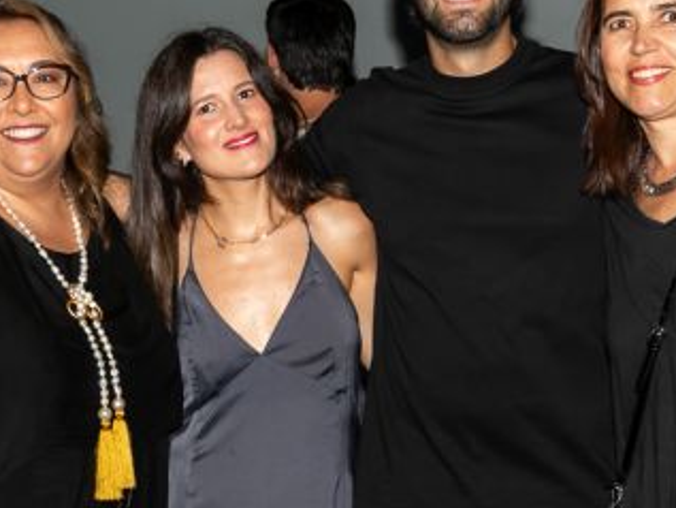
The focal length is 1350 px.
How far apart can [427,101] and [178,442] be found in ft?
2.59

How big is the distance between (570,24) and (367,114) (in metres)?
3.59

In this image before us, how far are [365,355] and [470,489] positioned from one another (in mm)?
381

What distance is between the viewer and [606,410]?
2.38m

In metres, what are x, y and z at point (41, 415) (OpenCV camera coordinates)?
(-0.46, 0.25, 2.09)

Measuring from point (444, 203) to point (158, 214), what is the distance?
54 centimetres

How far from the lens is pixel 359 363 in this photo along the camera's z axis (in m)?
2.55

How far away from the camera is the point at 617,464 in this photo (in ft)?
7.45

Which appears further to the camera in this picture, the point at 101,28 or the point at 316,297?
the point at 101,28

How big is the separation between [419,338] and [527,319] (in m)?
0.20

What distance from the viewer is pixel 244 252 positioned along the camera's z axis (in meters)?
2.56

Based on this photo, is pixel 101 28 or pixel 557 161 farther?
pixel 101 28

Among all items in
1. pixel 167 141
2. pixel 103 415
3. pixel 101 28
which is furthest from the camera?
pixel 101 28

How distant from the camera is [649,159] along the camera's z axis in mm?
2231

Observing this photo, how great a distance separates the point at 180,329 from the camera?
2493 millimetres

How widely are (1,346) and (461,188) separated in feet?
2.88

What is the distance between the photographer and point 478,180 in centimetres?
245

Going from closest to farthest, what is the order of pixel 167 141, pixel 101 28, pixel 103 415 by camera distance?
1. pixel 103 415
2. pixel 167 141
3. pixel 101 28

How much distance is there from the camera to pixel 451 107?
8.28ft

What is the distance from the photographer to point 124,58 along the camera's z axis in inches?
255

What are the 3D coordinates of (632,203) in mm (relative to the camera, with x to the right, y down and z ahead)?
(475, -80, 2205)

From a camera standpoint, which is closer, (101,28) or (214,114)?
(214,114)

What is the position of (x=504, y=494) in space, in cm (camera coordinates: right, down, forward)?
(29, 42, 235)
